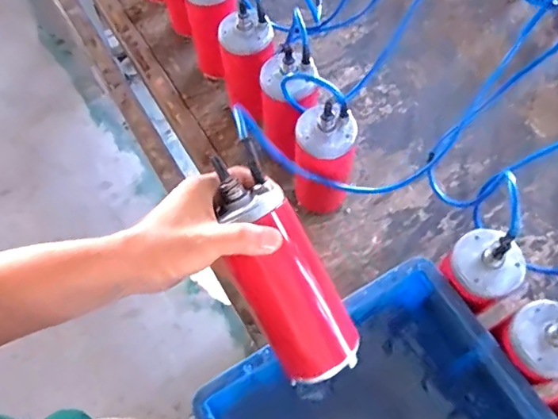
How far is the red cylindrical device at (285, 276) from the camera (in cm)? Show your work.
Edges: (214, 155), (332, 376)
Physical span: about 22.7 cm
Span in pixels = sqrt((332 - 214)^2 + (376 - 155)^2) = 251 px
Focal length: about 490 px
Distance = focal length * physical span / span in pixels = 490 * 22.7 / 251 = 44.3 cm
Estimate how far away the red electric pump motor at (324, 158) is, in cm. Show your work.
Edges: (329, 99), (326, 213)
Physical span: about 15.4 cm
Span in pixels = sqrt((329 - 326)^2 + (213 - 99)^2) = 114 px
Distance = focal length * physical span / span in pixels = 490 * 15.4 / 114 = 66.2 cm
